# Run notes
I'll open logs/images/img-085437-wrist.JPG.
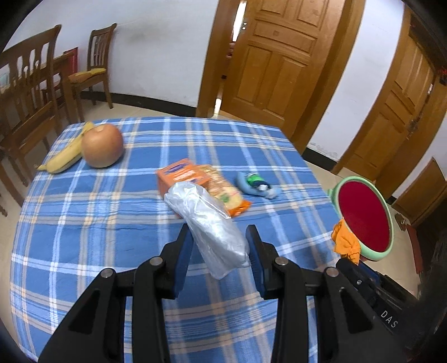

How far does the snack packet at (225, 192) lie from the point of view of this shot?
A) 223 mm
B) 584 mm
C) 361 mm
A

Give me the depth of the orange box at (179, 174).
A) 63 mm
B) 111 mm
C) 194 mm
C

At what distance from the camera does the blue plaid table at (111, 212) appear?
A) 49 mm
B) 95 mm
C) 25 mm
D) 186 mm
D

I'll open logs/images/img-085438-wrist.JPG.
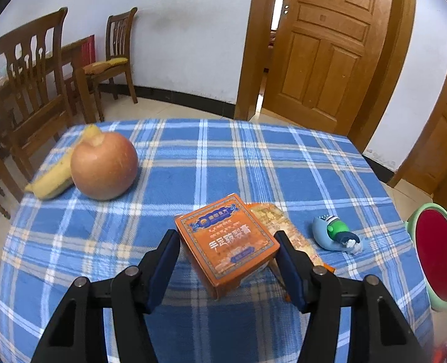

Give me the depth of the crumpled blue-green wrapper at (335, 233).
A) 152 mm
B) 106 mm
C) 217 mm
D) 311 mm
A

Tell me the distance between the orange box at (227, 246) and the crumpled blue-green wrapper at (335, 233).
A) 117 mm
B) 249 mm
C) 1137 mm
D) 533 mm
A

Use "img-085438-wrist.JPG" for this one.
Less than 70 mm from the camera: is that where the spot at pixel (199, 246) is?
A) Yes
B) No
B

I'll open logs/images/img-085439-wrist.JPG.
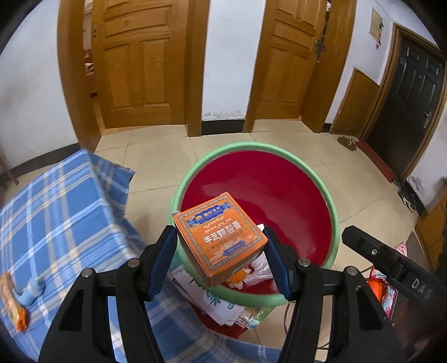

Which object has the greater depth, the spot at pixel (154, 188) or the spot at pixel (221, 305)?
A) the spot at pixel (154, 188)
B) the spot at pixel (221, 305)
A

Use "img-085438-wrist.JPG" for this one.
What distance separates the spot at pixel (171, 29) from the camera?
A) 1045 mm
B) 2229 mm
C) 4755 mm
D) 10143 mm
A

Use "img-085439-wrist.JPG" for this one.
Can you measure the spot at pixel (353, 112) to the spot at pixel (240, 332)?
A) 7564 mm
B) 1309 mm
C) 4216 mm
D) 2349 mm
D

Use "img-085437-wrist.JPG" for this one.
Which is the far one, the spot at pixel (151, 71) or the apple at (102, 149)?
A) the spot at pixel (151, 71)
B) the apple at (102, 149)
A

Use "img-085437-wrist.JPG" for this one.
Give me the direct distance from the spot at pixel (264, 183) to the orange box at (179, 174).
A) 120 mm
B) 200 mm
A

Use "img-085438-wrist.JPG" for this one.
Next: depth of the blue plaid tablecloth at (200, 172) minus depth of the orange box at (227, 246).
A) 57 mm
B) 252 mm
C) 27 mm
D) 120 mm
D

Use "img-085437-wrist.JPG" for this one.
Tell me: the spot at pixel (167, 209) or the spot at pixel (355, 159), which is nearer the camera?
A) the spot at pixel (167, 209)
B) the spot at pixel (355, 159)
A

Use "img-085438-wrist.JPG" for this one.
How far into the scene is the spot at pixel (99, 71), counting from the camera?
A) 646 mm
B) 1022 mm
B

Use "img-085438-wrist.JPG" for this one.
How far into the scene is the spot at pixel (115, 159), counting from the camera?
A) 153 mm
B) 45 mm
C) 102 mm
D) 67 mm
A

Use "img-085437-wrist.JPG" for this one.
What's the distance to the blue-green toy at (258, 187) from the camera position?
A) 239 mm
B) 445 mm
A

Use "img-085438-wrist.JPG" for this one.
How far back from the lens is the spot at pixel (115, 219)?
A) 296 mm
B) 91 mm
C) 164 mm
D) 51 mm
C

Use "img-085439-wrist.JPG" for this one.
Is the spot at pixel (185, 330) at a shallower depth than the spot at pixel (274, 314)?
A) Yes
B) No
A

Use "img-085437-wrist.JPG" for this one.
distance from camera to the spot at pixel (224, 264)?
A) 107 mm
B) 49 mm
A

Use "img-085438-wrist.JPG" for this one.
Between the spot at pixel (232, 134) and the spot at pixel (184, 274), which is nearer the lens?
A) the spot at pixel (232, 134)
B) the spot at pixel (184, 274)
B

